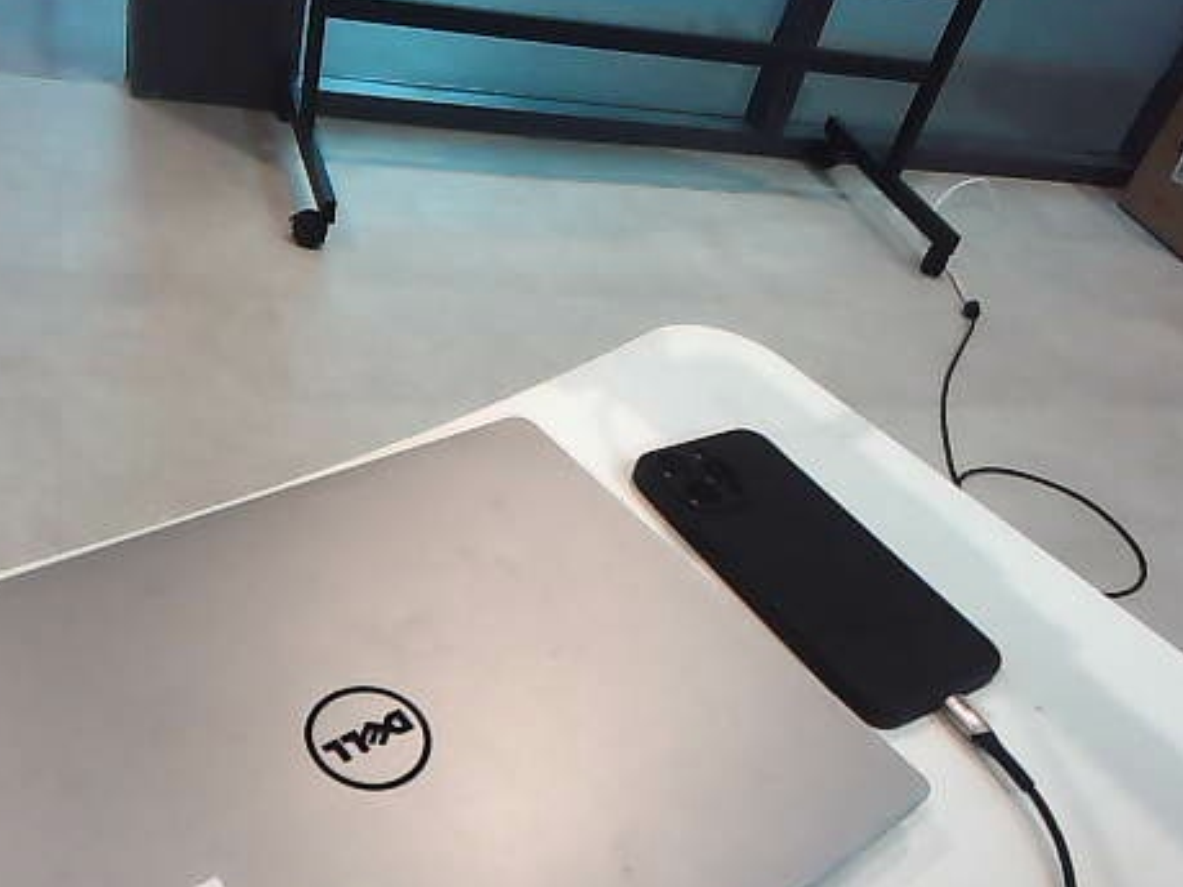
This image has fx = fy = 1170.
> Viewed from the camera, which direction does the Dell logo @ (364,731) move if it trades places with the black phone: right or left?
Right.
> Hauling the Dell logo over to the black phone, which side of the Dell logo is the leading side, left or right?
Right.
